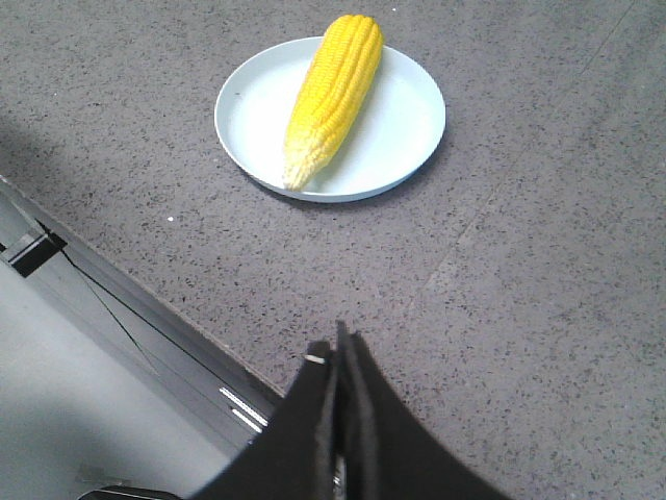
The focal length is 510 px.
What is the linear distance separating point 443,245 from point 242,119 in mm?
195

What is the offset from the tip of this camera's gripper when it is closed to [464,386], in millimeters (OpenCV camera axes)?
(77, 56, 188)

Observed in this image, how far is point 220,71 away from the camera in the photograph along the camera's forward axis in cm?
46.9

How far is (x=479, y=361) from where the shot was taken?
1.028 ft

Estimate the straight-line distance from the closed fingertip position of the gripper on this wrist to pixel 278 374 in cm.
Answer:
20.1

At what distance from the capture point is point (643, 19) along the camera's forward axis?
515 millimetres

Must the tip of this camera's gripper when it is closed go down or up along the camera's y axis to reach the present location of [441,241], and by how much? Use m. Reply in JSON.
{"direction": "up", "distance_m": 0.030}

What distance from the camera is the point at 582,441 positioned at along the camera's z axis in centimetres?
28.7

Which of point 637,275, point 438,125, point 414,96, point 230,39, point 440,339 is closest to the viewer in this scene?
point 440,339

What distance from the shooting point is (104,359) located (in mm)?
1053

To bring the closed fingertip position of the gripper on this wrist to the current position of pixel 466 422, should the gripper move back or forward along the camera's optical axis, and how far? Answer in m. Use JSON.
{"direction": "forward", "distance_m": 0.176}

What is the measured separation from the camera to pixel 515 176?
1.301 ft

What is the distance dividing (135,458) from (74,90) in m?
0.745

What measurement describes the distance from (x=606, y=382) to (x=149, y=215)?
0.320 metres

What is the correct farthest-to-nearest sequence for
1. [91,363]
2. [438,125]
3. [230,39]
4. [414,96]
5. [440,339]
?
[91,363], [230,39], [414,96], [438,125], [440,339]

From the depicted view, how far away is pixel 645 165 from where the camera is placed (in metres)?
0.403

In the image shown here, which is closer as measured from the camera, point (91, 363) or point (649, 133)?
point (649, 133)

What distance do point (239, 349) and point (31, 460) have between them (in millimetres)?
873

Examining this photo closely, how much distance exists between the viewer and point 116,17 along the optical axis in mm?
514

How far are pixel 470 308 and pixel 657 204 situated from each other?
0.172m

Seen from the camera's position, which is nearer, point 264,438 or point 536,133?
point 264,438

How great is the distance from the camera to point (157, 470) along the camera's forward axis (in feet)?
3.095

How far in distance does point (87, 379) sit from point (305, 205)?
2.808ft

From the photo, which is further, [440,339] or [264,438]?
[440,339]

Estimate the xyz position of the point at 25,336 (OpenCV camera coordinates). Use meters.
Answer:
(-0.637, 0.207, 1.083)

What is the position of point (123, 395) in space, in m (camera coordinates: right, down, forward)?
(-0.405, 0.309, 1.014)

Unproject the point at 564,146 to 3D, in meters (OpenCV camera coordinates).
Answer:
(0.188, -0.073, 0.415)
